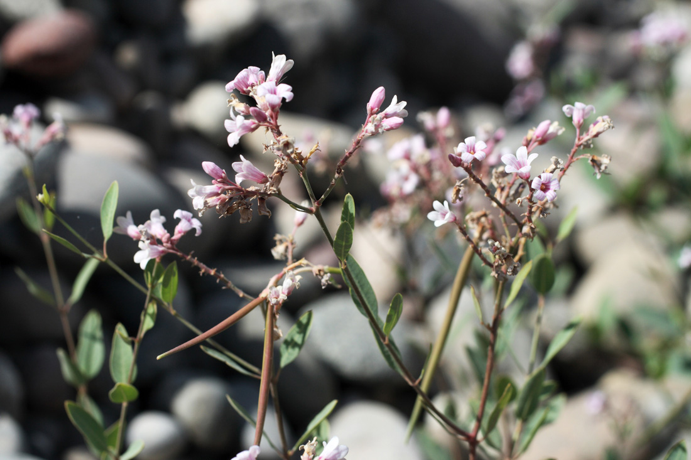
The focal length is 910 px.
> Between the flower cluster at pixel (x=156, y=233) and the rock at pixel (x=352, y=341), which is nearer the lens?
the flower cluster
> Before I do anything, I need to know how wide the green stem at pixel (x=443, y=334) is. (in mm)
about 3 millimeters
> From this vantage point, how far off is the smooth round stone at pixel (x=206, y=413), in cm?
about 68.5 centimeters
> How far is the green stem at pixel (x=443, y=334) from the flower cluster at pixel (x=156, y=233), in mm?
about 112 millimeters
